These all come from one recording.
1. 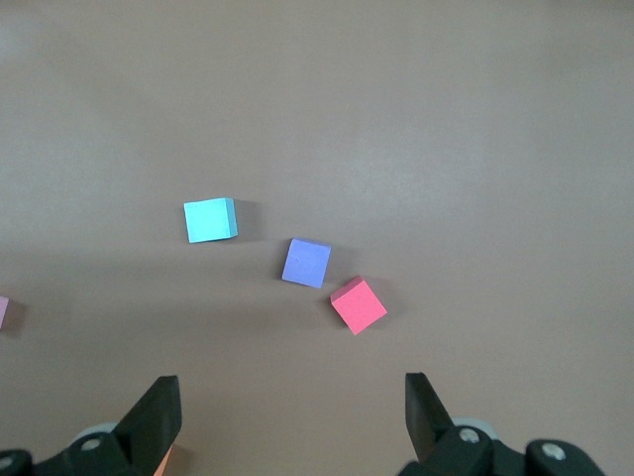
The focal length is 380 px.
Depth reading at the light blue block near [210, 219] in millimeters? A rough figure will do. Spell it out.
five hundred fifty-six millimetres

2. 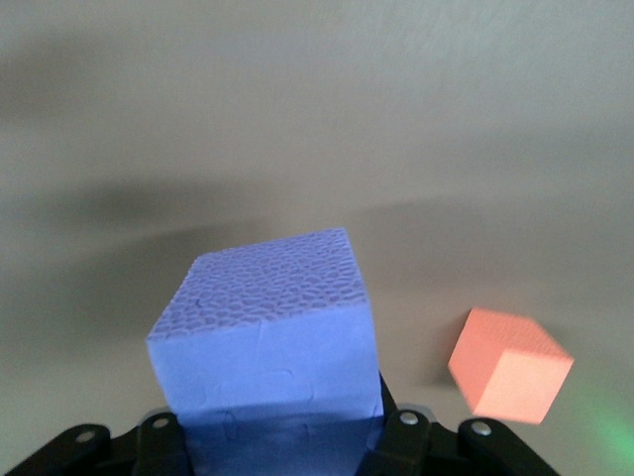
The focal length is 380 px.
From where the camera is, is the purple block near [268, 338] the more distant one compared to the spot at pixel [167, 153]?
no

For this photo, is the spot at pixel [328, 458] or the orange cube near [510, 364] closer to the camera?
the spot at pixel [328, 458]

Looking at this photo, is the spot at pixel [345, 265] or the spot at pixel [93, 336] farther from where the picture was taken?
the spot at pixel [93, 336]

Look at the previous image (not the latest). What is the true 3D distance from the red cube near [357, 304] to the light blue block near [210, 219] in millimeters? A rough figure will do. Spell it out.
two hundred forty-eight millimetres

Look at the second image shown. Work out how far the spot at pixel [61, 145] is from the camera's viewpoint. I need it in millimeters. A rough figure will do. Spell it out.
two hundred seventy-four millimetres

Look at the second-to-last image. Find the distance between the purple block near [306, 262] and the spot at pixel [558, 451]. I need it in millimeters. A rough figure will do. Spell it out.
four hundred seventy-one millimetres

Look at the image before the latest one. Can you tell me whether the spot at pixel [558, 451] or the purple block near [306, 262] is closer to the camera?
the spot at pixel [558, 451]

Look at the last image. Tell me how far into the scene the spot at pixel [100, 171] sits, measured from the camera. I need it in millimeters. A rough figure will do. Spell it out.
two hundred eighty-one millimetres

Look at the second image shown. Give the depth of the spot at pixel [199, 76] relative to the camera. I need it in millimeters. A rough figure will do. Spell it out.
two hundred sixty-three millimetres

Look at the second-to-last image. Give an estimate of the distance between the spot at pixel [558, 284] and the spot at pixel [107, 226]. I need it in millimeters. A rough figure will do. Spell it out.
seven hundred thirty-eight millimetres

